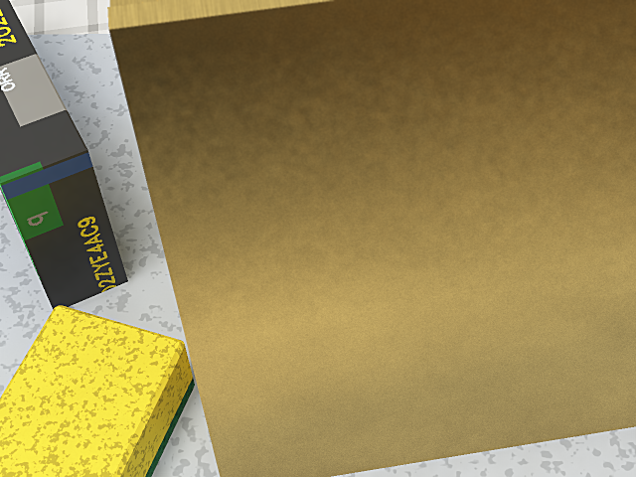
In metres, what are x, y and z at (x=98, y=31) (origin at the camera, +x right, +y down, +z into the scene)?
(-0.126, -0.119, 0.596)

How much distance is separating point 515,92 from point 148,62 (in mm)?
93

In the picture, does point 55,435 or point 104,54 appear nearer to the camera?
point 55,435

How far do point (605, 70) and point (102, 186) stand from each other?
31.9 cm

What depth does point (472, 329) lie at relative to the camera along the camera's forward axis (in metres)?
0.350

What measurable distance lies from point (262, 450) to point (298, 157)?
0.537ft

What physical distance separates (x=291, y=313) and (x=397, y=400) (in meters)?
0.077

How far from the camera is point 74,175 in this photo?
0.419 meters

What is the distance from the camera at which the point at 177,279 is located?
0.988 feet

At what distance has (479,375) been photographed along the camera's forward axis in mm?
376

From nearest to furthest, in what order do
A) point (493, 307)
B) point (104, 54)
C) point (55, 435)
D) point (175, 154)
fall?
point (175, 154) → point (493, 307) → point (55, 435) → point (104, 54)

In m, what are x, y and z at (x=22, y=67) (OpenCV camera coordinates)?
(-0.126, -0.073, 0.442)

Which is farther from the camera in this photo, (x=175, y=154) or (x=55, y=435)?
(x=55, y=435)

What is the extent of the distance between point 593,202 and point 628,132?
2.9 centimetres

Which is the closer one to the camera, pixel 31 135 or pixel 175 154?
pixel 175 154

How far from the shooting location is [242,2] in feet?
0.754

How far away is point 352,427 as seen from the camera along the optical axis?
15.44 inches

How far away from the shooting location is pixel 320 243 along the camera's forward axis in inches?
11.76

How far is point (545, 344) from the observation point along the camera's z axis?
0.366 meters

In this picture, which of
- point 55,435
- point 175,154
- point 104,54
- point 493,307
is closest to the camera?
point 175,154

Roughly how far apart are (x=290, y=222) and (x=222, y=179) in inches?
1.09

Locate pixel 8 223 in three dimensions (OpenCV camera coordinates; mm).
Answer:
(-153, -8, 510)

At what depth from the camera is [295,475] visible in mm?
417
